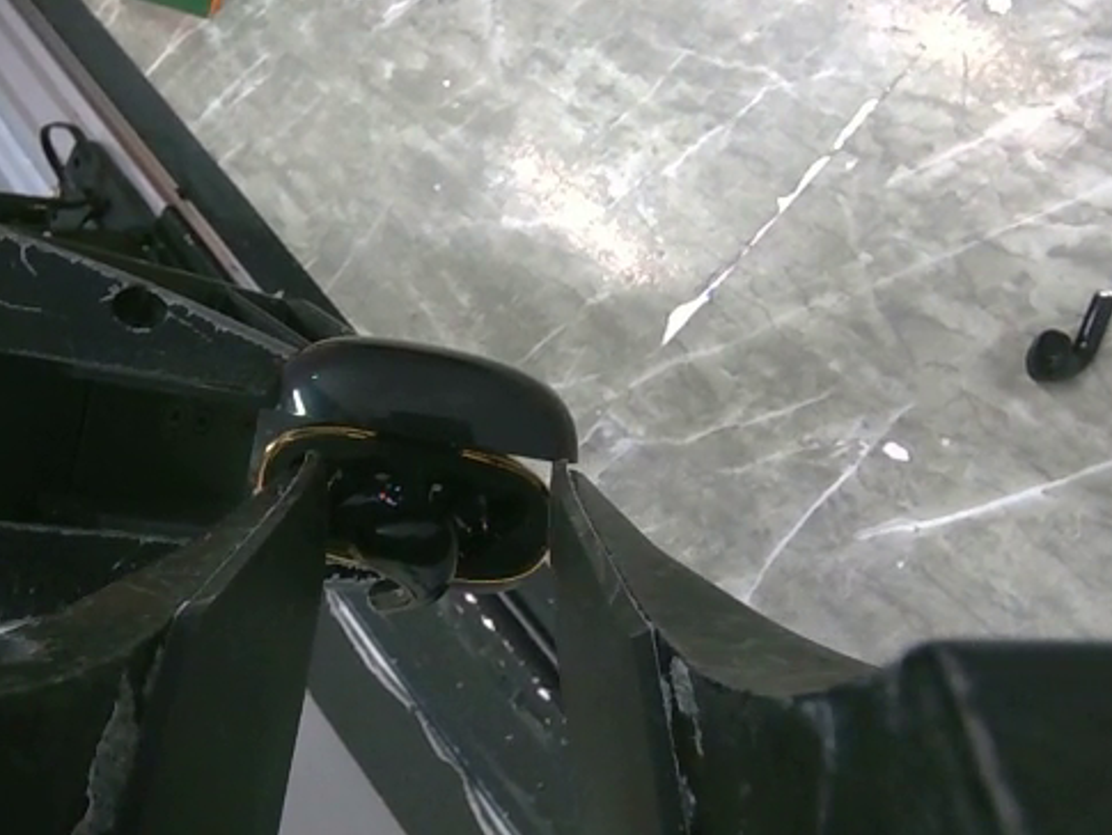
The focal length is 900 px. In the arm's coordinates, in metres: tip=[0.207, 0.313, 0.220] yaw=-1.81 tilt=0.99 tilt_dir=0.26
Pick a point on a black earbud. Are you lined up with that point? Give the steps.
Black earbud: pixel (1058, 356)
Spot straight below the gripper: (804, 404)
Gap right in the picture ≈ 0.076 m
Gap up in the picture ≈ 0.019 m
Picture right, in the arm's axes = (cos(yaw), sin(yaw)) = (cos(-1.81), sin(-1.81)) = (-0.237, -0.972)
Picture up, in the arm's axes = (-sin(yaw), cos(yaw)) = (0.972, -0.237)
Move = gap right × picture right + gap up × picture up = 0.076 × (-0.237, -0.972) + 0.019 × (0.972, -0.237) = (0.000, -0.078) m
New position = tip + move = (0.207, 0.313) + (0.000, -0.078) = (0.207, 0.235) m
Length of the move = √(0.000² + (-0.078)²) = 0.078 m
Lined up (within 0.02 m)? 0.078 ≥ 0.02, so no
